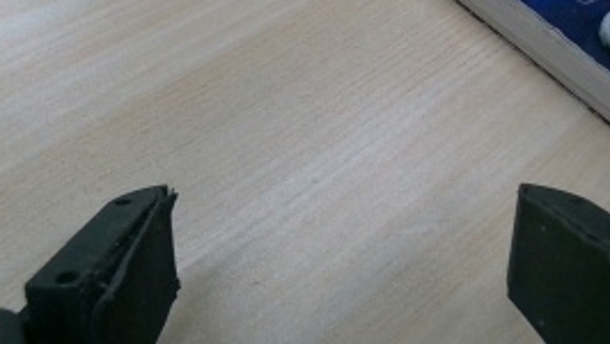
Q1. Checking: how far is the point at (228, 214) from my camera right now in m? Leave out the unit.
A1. 0.124

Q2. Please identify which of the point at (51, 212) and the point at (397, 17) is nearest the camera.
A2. point at (51, 212)

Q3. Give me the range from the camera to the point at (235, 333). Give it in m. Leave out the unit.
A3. 0.111

